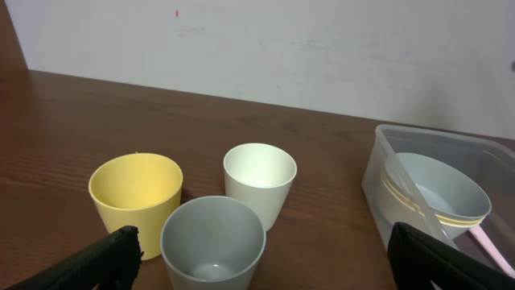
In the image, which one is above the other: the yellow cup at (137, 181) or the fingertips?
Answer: The yellow cup at (137, 181).
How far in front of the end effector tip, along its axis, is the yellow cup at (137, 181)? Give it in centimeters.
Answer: ~15.4 centimeters.
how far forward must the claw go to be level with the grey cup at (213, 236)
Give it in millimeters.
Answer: ~110 millimeters.
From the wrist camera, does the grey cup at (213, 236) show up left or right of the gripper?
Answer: Left.
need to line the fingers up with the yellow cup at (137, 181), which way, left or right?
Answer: Left.
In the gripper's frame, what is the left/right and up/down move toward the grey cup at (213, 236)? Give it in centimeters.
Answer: Left by 4.3 centimeters; down by 11.0 centimeters.
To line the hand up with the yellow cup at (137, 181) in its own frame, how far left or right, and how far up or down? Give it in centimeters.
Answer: Left by 12.7 centimeters; down by 8.0 centimeters.
